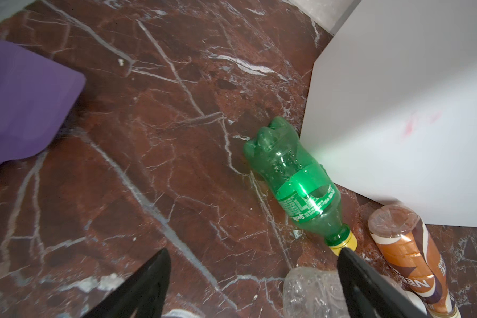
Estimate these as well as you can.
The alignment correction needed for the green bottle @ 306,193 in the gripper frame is 53 mm to the right and 21 mm down.
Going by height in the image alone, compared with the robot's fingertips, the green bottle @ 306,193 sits higher.
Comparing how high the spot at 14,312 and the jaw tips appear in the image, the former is lower.
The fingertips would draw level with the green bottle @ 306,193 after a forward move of 82 mm.
